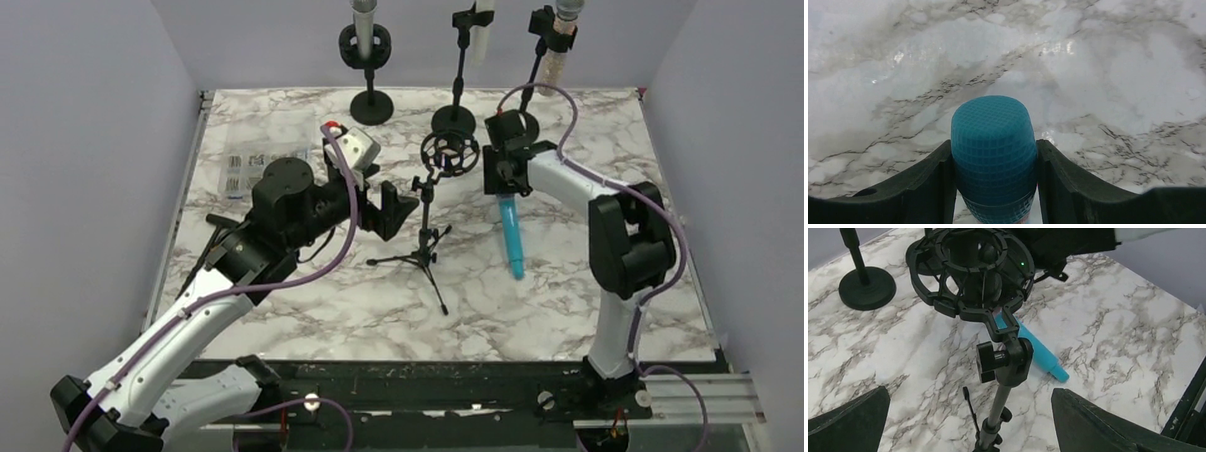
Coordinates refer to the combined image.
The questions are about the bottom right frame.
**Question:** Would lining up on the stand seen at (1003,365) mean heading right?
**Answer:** Yes

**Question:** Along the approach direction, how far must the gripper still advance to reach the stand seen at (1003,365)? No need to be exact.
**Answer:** 3 cm

